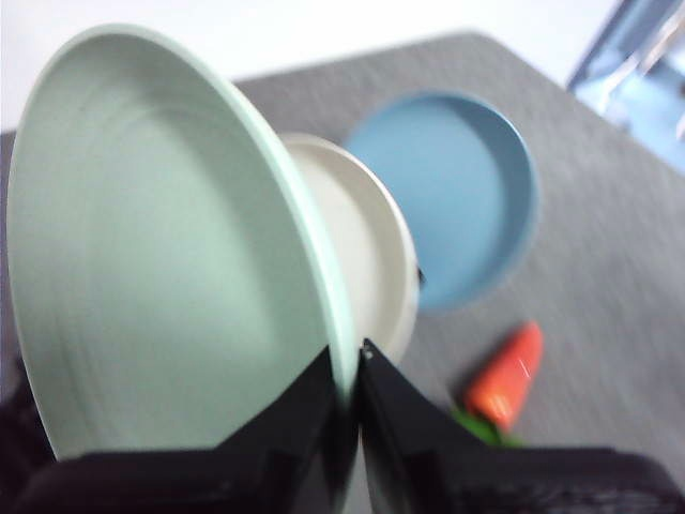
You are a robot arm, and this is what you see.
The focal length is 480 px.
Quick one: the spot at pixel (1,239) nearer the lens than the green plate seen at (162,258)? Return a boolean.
false
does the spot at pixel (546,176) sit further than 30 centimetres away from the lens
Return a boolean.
true
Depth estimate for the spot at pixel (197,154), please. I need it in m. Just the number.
0.168
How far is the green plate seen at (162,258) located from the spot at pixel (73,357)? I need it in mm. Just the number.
75
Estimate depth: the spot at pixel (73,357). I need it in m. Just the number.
0.219
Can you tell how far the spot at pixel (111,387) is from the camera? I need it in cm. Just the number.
21.5
